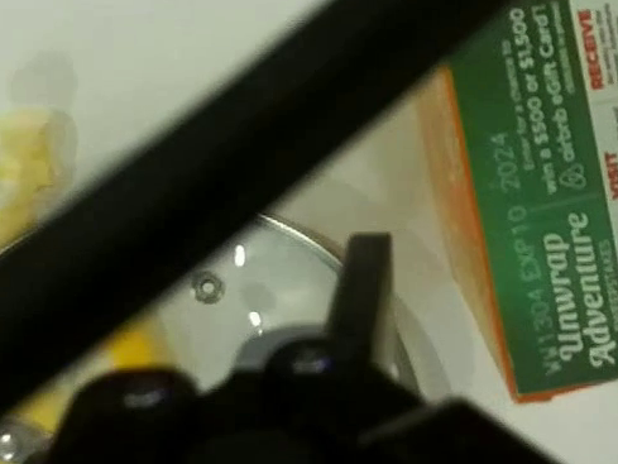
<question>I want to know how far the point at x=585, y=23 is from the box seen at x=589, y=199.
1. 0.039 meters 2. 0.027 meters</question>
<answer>1</answer>
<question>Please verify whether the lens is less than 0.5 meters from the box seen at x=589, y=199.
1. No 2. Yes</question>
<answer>2</answer>
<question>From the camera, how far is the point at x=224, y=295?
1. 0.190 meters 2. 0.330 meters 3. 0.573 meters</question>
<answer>2</answer>
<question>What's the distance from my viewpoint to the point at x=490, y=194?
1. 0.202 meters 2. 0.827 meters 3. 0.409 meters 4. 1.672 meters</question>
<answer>1</answer>
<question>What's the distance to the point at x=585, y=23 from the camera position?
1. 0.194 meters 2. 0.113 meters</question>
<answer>1</answer>
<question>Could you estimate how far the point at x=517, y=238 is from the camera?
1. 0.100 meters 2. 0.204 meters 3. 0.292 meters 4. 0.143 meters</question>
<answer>2</answer>
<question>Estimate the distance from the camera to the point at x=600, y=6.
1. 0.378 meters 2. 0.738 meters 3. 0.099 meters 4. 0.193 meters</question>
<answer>4</answer>
